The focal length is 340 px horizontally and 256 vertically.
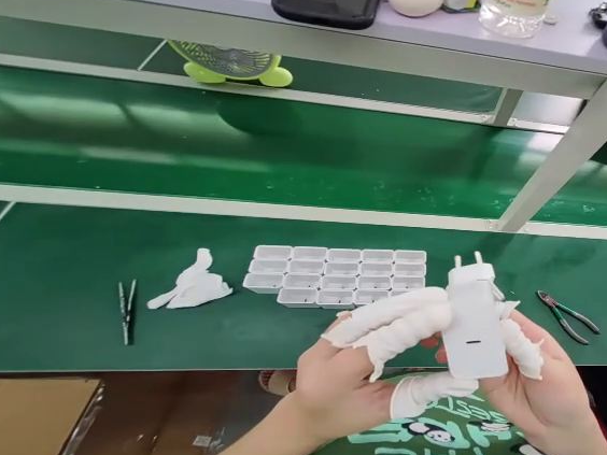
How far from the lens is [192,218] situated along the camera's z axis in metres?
0.748

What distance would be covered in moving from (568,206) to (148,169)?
970 millimetres

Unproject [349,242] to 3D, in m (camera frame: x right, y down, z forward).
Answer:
(0.082, 0.036, 0.669)

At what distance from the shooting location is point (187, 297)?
700mm

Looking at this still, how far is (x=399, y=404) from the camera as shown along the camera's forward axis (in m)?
0.174

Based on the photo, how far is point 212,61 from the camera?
941 millimetres

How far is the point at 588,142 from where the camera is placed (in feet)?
1.111

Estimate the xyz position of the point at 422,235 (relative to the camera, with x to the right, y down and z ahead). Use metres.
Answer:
(0.217, 0.017, 0.642)

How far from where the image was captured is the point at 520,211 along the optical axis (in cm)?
53.6

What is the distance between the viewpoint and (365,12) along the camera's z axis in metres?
0.315

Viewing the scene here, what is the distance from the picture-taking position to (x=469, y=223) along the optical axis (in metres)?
0.636

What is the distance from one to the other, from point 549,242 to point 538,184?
0.235 m

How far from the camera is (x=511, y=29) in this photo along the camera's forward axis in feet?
1.051

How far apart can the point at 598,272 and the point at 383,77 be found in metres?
0.861

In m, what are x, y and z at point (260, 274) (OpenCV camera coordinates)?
(-0.063, 0.104, 0.645)
